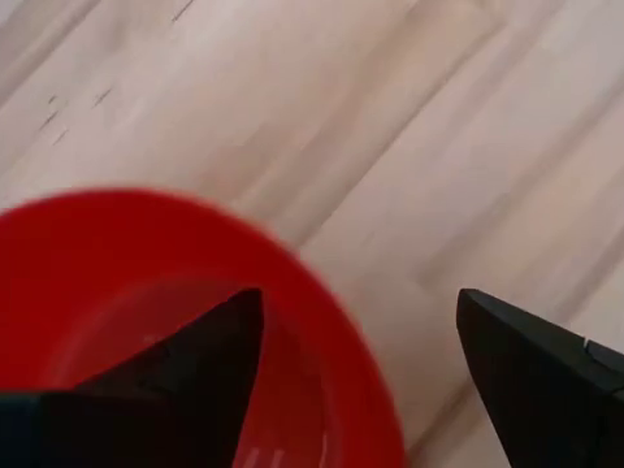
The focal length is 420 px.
Prompt: Give me the depth of the red bowl @ (x=100, y=324).
Response: 123 millimeters

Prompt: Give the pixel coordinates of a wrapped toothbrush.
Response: not in frame

Prompt: Estimate the real-world distance between the spot at pixel (x=299, y=311) and the spot at pixel (x=53, y=194).
Response: 91 millimeters

